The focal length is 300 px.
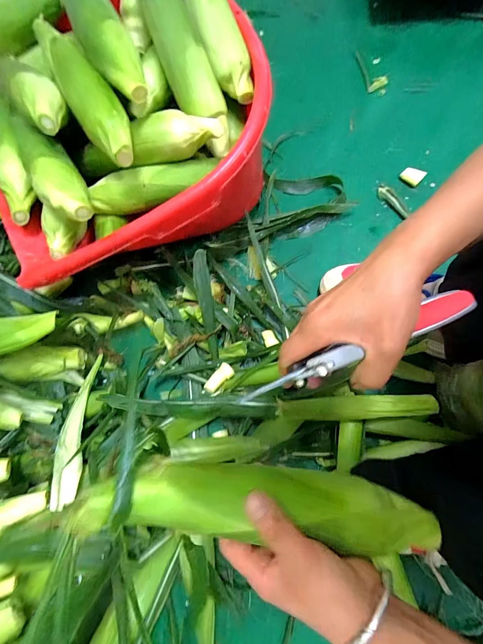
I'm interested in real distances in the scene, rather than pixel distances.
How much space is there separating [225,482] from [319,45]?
37.77 inches

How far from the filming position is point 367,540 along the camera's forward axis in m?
0.23

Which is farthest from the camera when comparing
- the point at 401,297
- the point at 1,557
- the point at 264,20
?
the point at 264,20

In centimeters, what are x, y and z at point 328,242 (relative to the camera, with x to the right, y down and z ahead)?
(16.5, -15.1, 56.7)

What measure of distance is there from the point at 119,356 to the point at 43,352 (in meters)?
0.11

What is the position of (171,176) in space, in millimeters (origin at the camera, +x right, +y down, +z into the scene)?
(-97, -201, 412)

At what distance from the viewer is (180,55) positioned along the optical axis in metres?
0.37

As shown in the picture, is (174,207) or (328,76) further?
(328,76)

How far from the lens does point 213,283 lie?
20.19 inches

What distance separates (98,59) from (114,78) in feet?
0.13

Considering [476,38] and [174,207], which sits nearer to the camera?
[174,207]

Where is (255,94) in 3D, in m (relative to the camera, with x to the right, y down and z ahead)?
(0.019, -0.305, 0.401)

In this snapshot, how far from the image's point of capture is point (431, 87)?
68.7 centimetres

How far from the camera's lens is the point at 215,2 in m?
0.38

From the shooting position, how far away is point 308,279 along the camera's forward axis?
1.786 ft

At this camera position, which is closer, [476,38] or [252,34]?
[252,34]

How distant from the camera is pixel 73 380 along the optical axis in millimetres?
464

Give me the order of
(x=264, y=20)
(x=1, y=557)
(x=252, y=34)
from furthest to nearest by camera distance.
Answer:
(x=264, y=20)
(x=252, y=34)
(x=1, y=557)

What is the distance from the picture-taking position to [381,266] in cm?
21.7

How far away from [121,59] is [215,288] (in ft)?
1.03

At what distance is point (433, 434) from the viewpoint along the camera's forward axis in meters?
0.40

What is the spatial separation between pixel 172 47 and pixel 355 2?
0.65 meters

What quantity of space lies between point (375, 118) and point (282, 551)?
2.633ft
